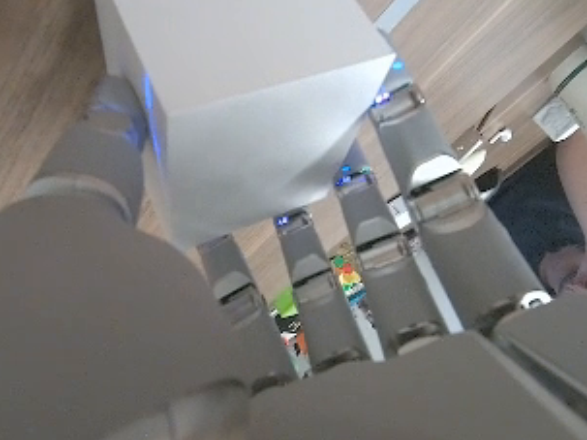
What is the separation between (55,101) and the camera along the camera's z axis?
0.151 m

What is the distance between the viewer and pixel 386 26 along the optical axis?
246mm

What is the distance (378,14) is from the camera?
0.234 meters

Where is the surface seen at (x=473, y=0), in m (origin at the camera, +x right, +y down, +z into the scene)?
(0.105, -0.119, 0.281)

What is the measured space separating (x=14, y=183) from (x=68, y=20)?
0.070m

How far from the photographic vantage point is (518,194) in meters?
1.236

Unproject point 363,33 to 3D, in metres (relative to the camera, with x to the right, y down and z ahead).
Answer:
(0.017, -0.043, 0.115)

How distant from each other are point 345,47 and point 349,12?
12 millimetres

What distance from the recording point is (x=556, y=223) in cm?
120.8

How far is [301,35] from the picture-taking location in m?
0.110

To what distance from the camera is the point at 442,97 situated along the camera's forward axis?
0.372 meters

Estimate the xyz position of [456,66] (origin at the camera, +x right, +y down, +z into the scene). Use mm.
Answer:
(117, -102, 343)

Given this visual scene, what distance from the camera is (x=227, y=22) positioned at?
106 millimetres

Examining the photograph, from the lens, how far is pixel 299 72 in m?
0.104
